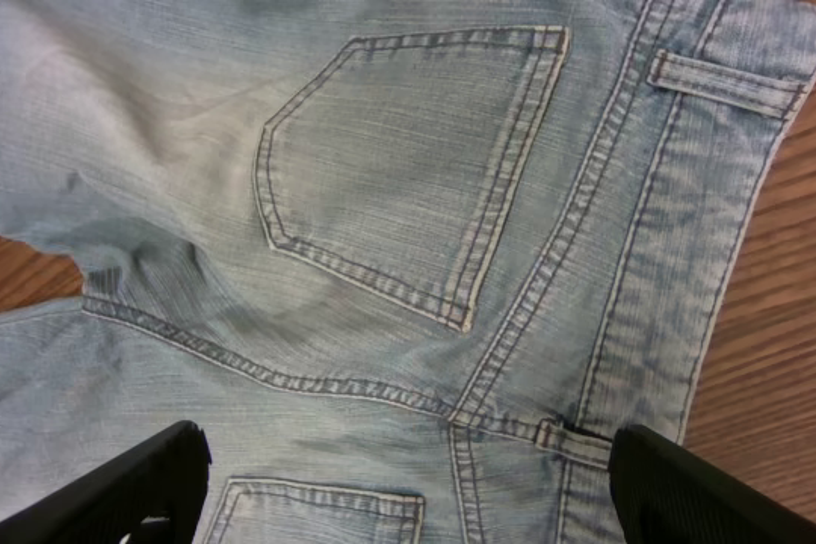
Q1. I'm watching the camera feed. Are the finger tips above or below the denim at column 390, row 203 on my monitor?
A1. below

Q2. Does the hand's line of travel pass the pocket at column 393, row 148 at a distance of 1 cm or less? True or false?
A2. false

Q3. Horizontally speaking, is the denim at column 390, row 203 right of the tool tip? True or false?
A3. false

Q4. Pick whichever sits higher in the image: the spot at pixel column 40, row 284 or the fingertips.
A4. the spot at pixel column 40, row 284

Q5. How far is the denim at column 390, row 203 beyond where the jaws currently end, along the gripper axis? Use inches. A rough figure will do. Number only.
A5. 7

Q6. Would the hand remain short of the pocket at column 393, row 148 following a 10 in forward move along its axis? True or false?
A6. false

